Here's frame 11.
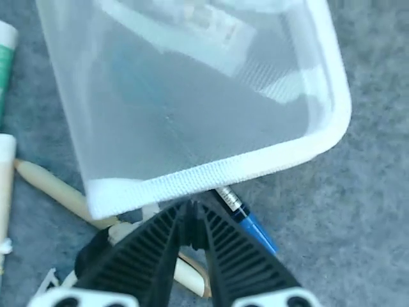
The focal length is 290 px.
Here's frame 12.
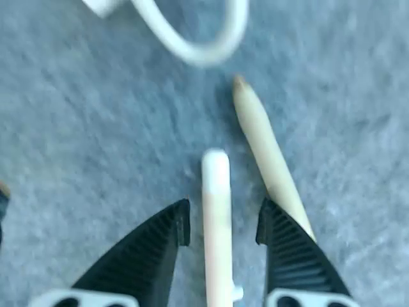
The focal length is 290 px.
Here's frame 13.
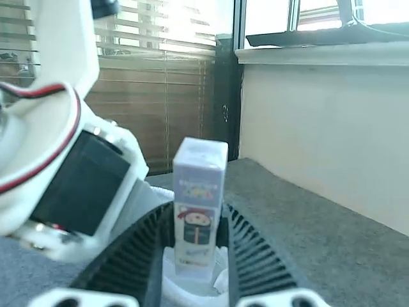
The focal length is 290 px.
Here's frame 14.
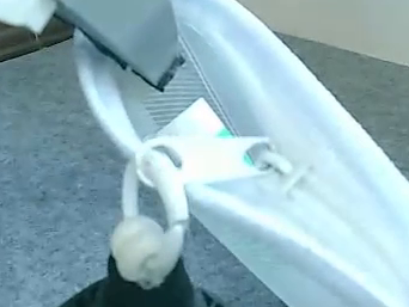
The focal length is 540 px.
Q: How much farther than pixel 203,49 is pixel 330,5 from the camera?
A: Along the optical axis, pixel 330,5 is offset behind pixel 203,49 by 398 millimeters.
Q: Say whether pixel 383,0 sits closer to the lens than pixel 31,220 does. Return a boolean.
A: False
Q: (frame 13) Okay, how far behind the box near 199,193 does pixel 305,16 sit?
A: Along the depth axis, pixel 305,16 lies beyond the box near 199,193 by 616 millimeters.
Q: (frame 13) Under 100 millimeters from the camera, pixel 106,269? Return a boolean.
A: True
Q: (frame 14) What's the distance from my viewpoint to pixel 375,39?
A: Pixel 375,39 appears at a camera distance of 534 millimeters.
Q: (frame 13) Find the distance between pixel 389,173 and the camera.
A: Pixel 389,173 lies at roughly 419 millimeters from the camera.
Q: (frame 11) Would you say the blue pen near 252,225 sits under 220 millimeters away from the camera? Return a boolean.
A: True
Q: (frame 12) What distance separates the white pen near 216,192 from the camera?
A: The white pen near 216,192 lies at roughly 116 millimeters from the camera.
